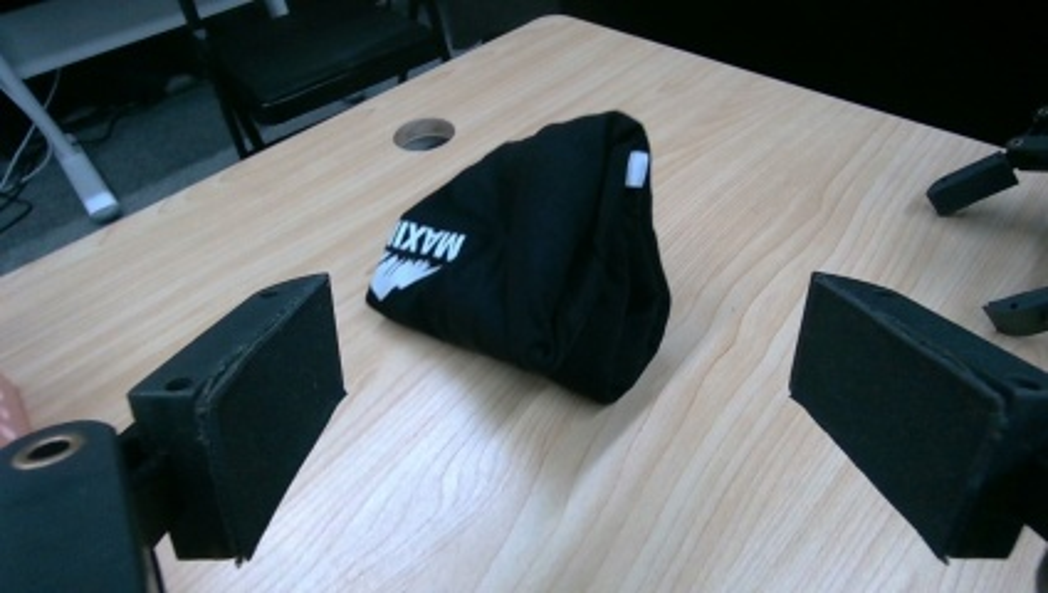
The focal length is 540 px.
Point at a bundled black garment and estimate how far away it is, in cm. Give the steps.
Pixel: (517, 273)
Edges: (498, 358), (592, 116)
Size in the image = sqrt((592 - 498)^2 + (358 - 116)^2) = 260 px
Physical size: about 11.1 cm
Distance from the camera = focal length * physical size / size in the image = 540 * 11.1 / 260 = 23.1 cm
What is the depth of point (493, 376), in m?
0.273
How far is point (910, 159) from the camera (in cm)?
37.1
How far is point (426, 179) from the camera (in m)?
0.391
